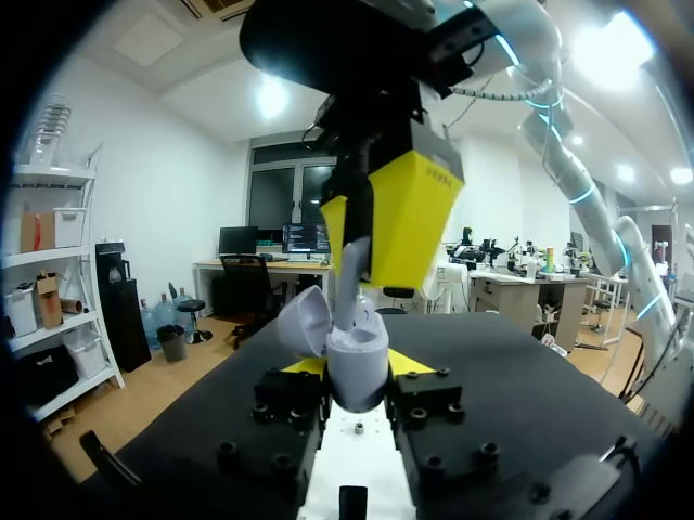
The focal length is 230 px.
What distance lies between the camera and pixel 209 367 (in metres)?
1.369

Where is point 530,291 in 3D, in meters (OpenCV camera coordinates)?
(1.199, 0.187, 1.236)

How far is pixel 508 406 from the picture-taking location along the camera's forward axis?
219 mm

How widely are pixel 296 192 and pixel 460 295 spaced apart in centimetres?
242.1

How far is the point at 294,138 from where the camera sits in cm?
277.4

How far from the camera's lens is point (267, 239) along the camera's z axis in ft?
9.945

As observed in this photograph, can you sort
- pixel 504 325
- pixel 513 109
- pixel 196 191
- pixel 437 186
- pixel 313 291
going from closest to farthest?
pixel 437 186 → pixel 313 291 → pixel 504 325 → pixel 513 109 → pixel 196 191

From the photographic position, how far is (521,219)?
7.932ft

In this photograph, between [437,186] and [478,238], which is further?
[478,238]

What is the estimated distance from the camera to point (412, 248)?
67 millimetres

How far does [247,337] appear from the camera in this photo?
197.6 centimetres

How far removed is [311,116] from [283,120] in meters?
0.371

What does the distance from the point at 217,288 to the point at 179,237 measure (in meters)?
0.865

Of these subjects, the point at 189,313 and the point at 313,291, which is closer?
the point at 313,291

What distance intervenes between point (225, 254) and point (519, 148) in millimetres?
4243

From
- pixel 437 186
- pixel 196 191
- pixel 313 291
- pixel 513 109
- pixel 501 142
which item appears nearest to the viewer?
pixel 437 186

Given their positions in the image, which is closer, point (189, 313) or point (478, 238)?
point (189, 313)

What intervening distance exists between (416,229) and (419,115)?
0.130 feet

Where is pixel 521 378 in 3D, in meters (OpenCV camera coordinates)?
(0.278, 0.193, 0.277)

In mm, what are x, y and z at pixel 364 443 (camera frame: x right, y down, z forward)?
(8, 191, 188)

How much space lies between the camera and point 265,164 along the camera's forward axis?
9.670ft

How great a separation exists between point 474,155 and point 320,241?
223.3 cm

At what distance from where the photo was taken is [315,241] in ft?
8.229
